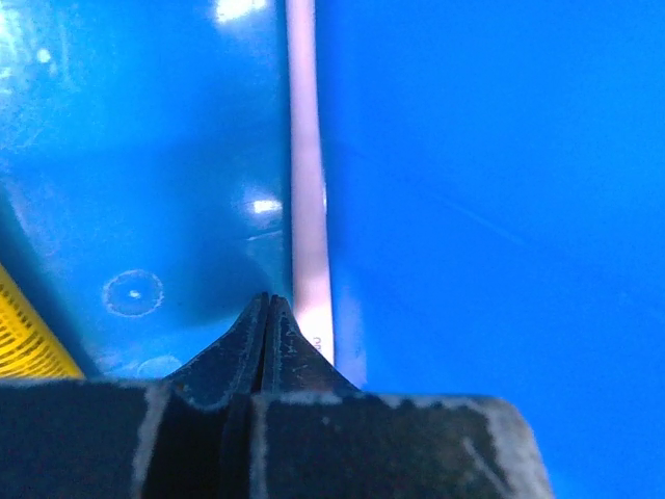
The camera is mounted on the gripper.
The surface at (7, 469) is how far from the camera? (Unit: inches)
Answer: 1.1 in
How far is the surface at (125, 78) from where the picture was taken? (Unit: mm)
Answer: 101 mm
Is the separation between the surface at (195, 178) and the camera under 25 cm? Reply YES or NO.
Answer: YES
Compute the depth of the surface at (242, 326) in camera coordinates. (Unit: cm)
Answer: 10.8 cm
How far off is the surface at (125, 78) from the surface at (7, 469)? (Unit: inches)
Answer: 3.7 in
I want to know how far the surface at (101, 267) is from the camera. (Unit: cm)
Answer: 11.9 cm
